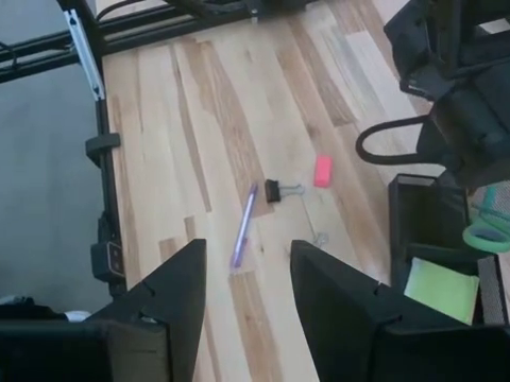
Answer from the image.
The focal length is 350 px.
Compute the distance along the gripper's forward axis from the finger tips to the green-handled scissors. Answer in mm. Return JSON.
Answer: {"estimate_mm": 198}
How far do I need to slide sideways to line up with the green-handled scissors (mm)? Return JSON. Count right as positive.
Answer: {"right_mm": 256}
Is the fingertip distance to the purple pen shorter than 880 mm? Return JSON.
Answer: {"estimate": true}
